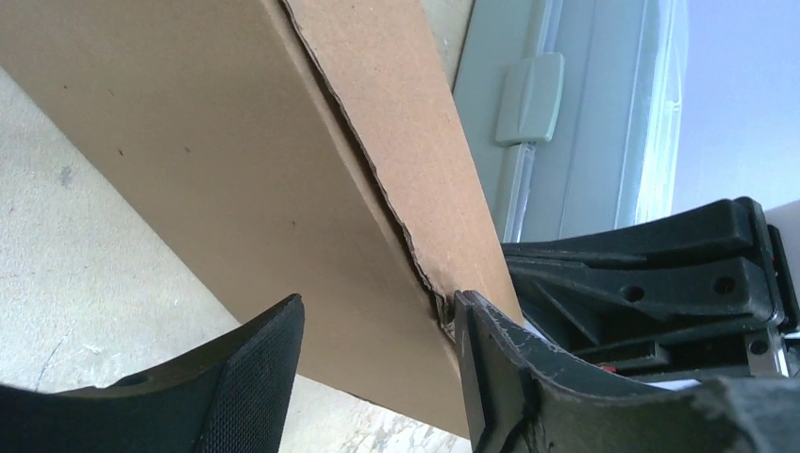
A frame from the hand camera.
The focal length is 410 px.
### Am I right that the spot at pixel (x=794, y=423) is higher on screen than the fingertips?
No.

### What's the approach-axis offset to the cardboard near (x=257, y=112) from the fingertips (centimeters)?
Roughly 2.8 cm ahead of the tips.

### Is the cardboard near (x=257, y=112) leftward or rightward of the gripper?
Left, I think.

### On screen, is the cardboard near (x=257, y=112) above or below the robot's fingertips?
The cardboard near (x=257, y=112) appears above the robot's fingertips in the photo.

